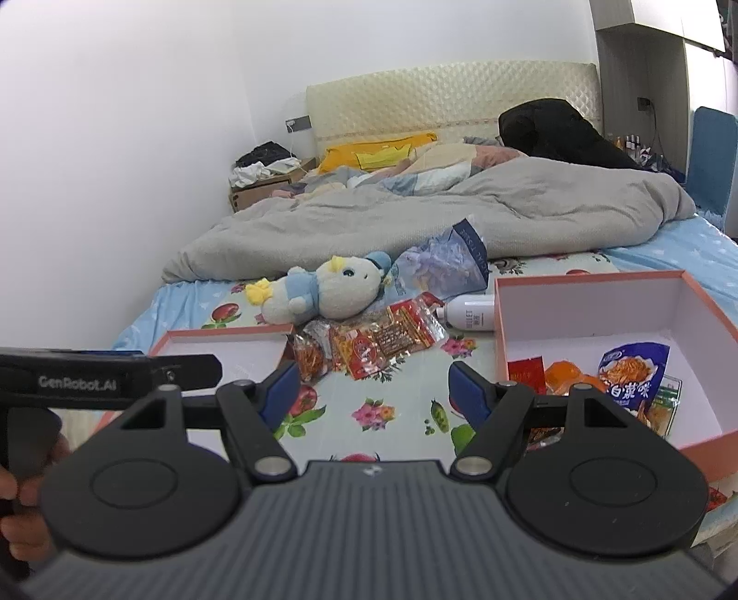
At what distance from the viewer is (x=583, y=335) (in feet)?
1.54

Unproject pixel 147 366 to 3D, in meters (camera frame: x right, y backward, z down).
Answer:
(-0.107, -0.131, 0.038)

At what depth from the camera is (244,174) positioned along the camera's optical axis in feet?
5.98

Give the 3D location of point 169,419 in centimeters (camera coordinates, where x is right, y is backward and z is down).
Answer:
(-4.9, -6.7, 3.2)

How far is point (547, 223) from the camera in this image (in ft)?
2.34

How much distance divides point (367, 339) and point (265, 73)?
7.047ft

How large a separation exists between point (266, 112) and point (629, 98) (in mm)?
2414

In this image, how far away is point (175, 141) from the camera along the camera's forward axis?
1.40m

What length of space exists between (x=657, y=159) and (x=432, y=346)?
6.651 ft

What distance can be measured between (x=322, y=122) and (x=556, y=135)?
1421mm

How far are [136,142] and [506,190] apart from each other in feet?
4.84

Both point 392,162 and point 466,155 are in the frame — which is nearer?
point 466,155

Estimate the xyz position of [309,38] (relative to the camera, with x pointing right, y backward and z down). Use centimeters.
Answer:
(-41.9, -174.3, -156.6)

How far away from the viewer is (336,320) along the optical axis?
62.1 cm

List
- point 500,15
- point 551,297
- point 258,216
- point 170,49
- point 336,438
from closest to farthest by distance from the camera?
point 336,438
point 551,297
point 258,216
point 170,49
point 500,15

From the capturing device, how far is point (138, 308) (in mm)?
1184

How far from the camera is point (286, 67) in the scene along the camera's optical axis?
1.86m

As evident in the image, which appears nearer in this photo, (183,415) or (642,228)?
(183,415)

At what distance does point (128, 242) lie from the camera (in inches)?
44.95

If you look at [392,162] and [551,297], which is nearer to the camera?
[551,297]

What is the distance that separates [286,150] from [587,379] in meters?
2.22

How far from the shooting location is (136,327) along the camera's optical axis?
28.64 inches

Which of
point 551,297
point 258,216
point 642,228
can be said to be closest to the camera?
point 551,297
